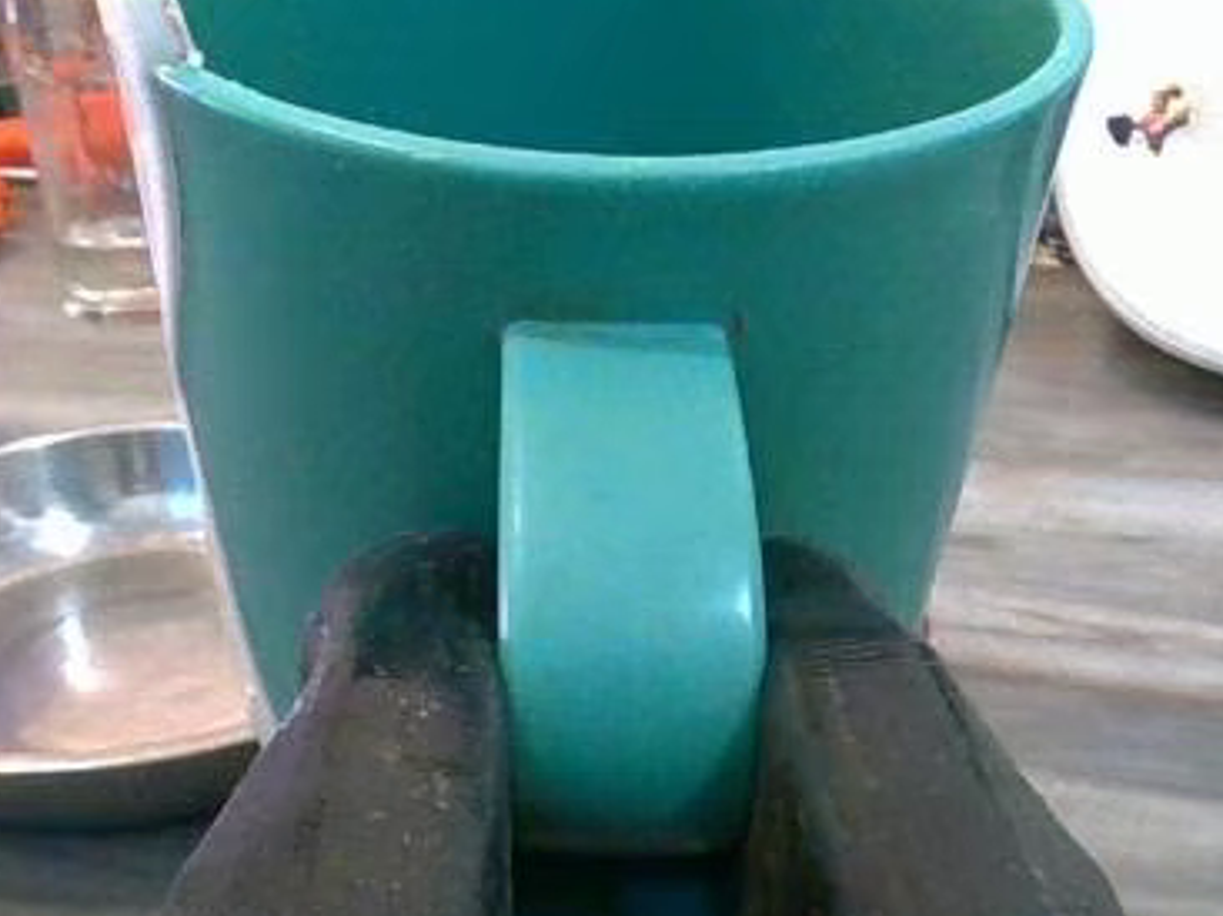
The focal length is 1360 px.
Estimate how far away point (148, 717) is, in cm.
29.1
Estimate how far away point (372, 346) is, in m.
0.09
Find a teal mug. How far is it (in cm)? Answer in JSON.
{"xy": [606, 198], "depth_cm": 8.2}
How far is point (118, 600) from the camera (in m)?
0.33
